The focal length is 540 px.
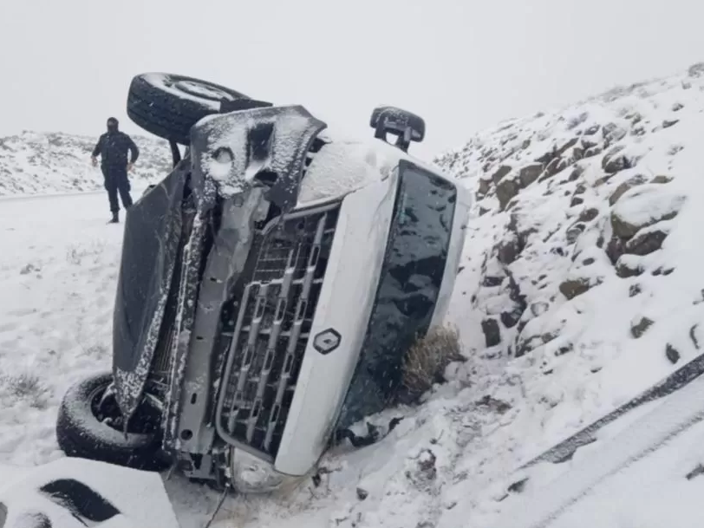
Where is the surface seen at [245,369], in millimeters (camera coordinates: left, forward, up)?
(462, 2357, -460)

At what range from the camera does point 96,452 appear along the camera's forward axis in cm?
271

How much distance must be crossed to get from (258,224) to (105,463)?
1238 millimetres

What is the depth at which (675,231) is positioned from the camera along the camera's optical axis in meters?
2.53

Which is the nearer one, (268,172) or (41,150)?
(268,172)

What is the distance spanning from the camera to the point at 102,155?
7.36 m

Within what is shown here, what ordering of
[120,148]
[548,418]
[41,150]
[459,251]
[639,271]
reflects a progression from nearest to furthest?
[548,418] < [639,271] < [459,251] < [120,148] < [41,150]

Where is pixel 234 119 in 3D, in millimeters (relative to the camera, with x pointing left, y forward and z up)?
(557, 2572, 687)

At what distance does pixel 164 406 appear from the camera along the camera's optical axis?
2.58m

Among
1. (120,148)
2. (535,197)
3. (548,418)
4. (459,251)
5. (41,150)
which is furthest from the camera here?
(41,150)

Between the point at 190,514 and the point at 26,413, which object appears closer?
the point at 190,514

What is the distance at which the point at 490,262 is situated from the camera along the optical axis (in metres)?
3.84

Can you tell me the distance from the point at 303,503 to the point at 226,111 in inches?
79.0

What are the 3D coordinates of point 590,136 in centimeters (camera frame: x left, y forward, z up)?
(-187, 418, 100)

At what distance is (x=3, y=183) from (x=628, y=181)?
1510 cm

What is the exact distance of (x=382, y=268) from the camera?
257cm

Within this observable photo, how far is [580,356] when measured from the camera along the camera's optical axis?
92.2 inches

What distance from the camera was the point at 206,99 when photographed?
3374mm

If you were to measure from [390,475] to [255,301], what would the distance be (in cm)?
98

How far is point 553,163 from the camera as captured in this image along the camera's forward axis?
14.3ft

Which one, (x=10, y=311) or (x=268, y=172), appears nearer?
(x=268, y=172)

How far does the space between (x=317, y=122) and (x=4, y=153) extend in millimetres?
17217

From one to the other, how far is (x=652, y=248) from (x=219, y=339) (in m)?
2.11
